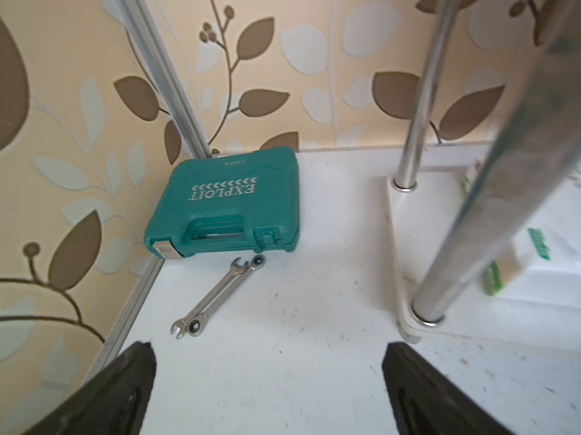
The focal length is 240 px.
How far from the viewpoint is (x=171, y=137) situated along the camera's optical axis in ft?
1.62

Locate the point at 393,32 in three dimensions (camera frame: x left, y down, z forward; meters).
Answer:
(-0.153, -0.261, 0.379)

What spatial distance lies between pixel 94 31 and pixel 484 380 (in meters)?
0.62

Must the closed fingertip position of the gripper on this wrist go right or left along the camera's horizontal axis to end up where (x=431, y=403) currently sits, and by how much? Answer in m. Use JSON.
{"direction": "right", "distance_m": 0.049}

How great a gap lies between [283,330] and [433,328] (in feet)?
0.53

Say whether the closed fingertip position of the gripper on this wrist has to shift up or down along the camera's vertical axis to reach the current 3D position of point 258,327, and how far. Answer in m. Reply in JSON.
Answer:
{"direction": "down", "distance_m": 0.084}

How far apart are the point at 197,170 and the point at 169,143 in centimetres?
11.4

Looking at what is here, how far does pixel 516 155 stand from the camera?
111mm

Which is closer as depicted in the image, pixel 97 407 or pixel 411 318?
pixel 97 407

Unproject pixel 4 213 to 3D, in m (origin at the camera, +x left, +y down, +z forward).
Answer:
(0.315, -0.004, 0.239)

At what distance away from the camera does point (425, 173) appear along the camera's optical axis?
0.34 meters

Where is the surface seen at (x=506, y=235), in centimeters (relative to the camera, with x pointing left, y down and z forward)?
(-11.3, 0.9, 13.9)

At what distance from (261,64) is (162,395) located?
0.49 m

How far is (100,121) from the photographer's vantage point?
338 mm

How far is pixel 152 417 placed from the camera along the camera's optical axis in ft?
0.87

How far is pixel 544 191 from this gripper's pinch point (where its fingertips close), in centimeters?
13.4

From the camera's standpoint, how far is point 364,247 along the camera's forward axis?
0.36 m

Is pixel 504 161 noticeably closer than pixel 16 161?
Yes

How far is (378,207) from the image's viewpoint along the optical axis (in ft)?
1.32

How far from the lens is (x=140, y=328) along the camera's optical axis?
1.081 feet

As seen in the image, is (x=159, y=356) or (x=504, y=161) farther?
(x=159, y=356)

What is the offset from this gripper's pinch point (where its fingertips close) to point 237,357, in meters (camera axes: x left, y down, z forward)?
(0.057, 0.111, 0.198)

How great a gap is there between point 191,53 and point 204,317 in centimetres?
43.5

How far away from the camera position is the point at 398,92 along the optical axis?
0.44 metres

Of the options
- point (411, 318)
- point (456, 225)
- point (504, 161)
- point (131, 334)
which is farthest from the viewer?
point (131, 334)

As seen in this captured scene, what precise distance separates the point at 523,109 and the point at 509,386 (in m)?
0.27

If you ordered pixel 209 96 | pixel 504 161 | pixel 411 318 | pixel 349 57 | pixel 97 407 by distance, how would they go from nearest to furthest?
1. pixel 97 407
2. pixel 504 161
3. pixel 411 318
4. pixel 349 57
5. pixel 209 96
